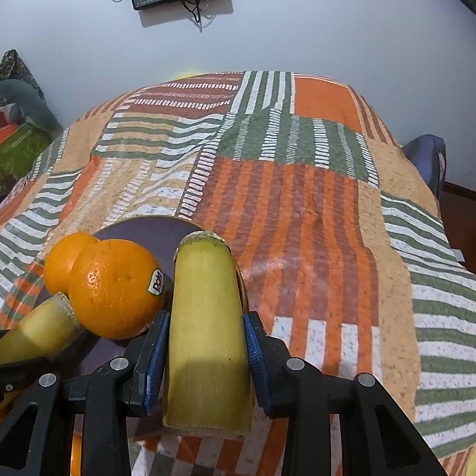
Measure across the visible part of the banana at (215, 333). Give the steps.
Physical size ≈ 3.4 cm
Edges: (169, 331), (244, 335)
Size in the image = √((244 − 169)² + (335 − 331)²) = 75 px
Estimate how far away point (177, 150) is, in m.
0.316
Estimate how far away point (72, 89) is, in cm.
97.0
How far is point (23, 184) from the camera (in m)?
0.732
